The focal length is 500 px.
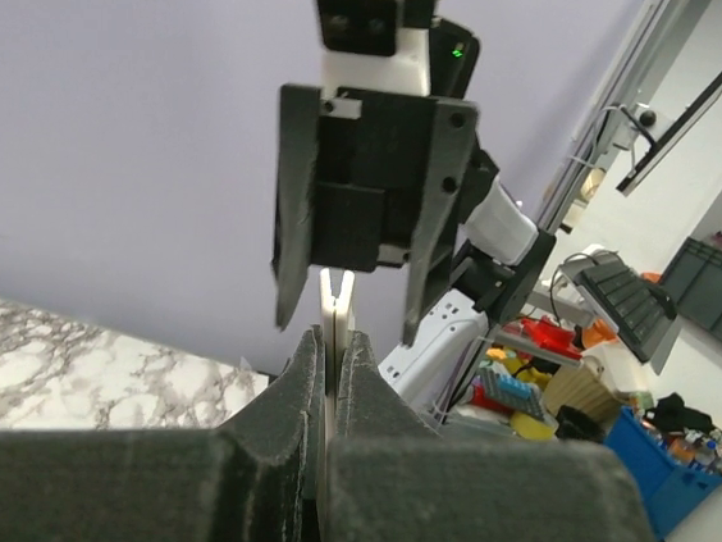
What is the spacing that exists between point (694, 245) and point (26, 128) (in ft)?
8.906

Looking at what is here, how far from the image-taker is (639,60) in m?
0.714

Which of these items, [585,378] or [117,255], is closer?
[117,255]

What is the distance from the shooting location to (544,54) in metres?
0.720

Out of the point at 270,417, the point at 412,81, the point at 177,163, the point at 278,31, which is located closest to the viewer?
the point at 270,417

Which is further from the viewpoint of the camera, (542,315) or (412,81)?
(542,315)

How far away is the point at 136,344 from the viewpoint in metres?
0.779

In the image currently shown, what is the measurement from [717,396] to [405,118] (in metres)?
2.636

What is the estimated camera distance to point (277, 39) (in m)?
0.696

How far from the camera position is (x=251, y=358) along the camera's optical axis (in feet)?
2.911

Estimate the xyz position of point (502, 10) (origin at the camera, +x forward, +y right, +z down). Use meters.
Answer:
(0.691, 0.194, -0.357)

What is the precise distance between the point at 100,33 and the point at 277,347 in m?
0.542

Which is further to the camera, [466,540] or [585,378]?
[585,378]

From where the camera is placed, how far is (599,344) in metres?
2.546

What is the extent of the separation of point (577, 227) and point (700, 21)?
125.1 cm

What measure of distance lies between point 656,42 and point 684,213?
7.137 feet

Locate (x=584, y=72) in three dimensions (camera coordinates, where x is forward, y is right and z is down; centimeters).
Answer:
(73.6, 32.8, -29.1)

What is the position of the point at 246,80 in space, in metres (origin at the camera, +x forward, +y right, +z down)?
(0.714, -0.163, -0.270)

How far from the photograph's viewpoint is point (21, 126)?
0.703 meters

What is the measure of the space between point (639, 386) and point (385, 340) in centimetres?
203.6

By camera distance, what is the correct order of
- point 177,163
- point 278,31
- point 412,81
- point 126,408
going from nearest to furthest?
point 412,81 < point 126,408 < point 278,31 < point 177,163

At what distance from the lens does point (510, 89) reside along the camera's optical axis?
734 mm

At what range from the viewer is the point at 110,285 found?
31.57 inches
